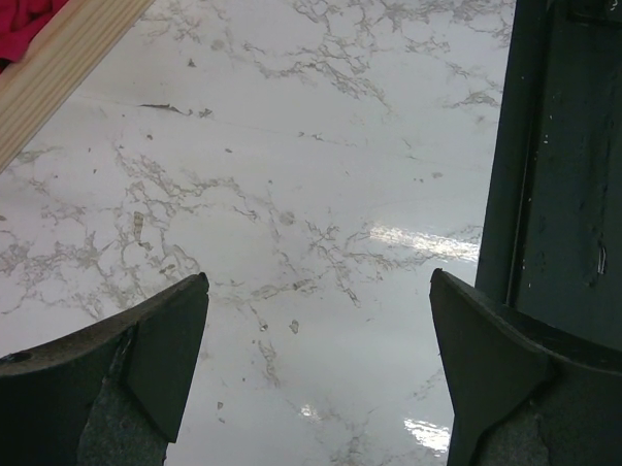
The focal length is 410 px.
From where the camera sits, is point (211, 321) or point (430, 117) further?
point (430, 117)

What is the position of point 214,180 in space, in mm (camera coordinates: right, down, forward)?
(-88, -47, 370)

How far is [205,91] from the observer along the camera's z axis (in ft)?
1.283

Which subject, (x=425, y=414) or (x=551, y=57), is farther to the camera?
(x=551, y=57)

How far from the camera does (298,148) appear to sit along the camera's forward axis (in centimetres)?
37.1

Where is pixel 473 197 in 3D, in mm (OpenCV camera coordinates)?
(143, -31, 350)

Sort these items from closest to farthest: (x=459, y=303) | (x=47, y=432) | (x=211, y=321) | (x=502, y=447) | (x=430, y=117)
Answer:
(x=47, y=432) < (x=502, y=447) < (x=459, y=303) < (x=211, y=321) < (x=430, y=117)

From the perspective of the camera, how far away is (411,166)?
360 mm

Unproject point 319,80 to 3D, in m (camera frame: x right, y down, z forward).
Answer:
(0.008, -0.145, 0.385)

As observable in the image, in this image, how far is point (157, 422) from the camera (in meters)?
0.105

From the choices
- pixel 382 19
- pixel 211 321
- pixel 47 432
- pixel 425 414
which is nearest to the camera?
pixel 47 432

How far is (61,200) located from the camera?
0.377 m

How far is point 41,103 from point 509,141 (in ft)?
1.419

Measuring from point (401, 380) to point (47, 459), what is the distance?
28.9 centimetres

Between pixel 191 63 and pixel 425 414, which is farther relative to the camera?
pixel 191 63

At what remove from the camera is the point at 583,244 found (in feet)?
1.081

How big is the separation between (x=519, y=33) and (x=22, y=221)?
1.653 feet

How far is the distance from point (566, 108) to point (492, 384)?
36.0cm

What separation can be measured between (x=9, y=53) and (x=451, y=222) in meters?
0.397

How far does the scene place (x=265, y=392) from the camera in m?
0.326

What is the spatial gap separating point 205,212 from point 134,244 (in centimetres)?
6.9

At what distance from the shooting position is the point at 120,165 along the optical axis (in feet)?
1.247

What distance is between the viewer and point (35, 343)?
34.8 cm
